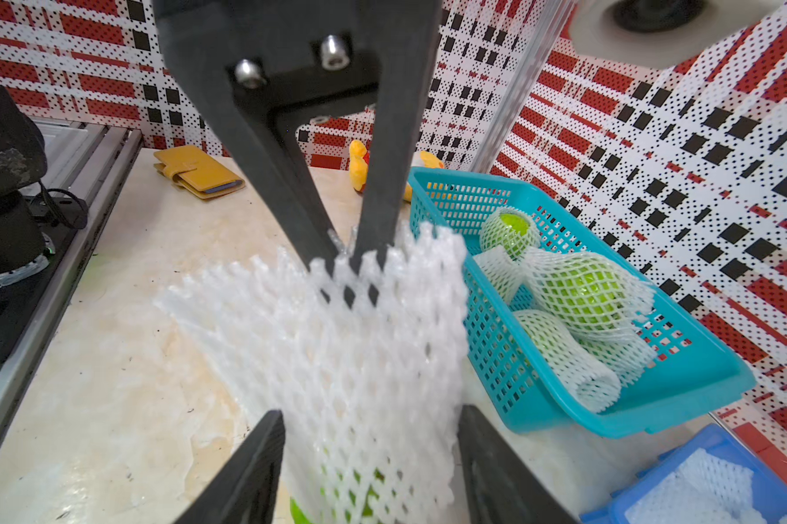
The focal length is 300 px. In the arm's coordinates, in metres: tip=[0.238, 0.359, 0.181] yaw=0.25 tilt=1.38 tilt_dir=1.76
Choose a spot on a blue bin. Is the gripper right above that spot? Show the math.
Blue bin: at (452, 201)
Spot straight below the gripper: below the image
Error right in the image ≈ 0.165 m
Error up in the image ≈ 0.388 m
Image right, in the arm's axes = (cos(yaw), sin(yaw)) = (cos(0.25), sin(0.25)) = (0.969, 0.247)
Image up, in the arm's axes = (-sin(yaw), cos(yaw)) = (-0.247, 0.969)
Move = error right × image right + error up × image up = 0.165 × (0.969, 0.247) + 0.388 × (-0.247, 0.969) = (0.064, 0.417) m
Target = tip + move = (0.238, 0.359) + (0.064, 0.417) = (0.302, 0.776) m
Length of the move = √(0.064² + 0.417²) = 0.422 m
Lined up (within 0.02 m)? 0.422 ≥ 0.02, so no
